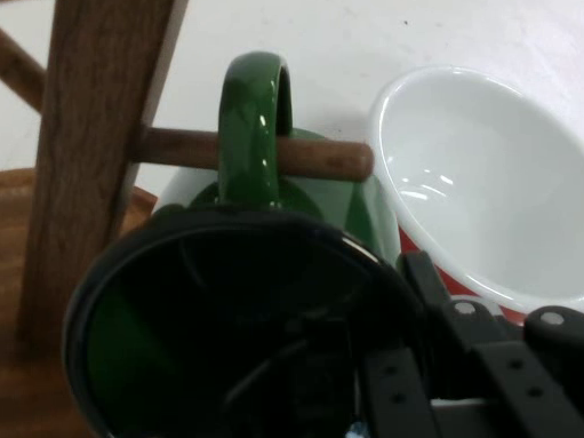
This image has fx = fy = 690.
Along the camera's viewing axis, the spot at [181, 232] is 0.14m out.
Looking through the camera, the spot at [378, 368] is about 0.12m away.
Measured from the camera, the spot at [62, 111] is 0.17m away.
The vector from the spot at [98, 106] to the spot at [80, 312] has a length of 0.05m.
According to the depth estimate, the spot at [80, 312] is 0.15m from the camera.
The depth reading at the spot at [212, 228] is 0.14m.
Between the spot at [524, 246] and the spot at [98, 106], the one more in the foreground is the spot at [98, 106].
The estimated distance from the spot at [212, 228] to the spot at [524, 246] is 0.28m.
